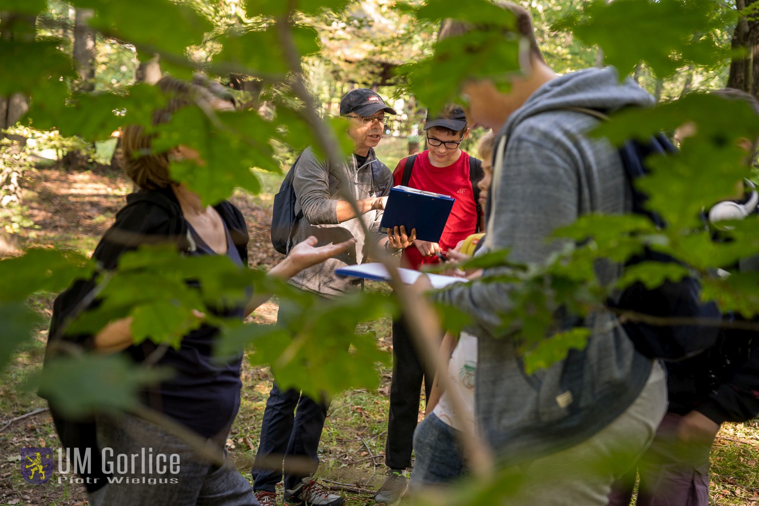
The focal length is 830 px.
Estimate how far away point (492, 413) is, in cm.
179.4
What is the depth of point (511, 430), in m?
1.775
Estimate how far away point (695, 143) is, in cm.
129.5
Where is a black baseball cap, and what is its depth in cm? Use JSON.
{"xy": [364, 103], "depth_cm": 301.9}
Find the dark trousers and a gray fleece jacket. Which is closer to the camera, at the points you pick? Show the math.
Dark trousers: pixel (288, 435), depth ≈ 293.5 cm
Gray fleece jacket: pixel (524, 228), depth ≈ 168.2 cm
Compare the depths: 168.2 < 293.5
Closer to the camera: gray fleece jacket
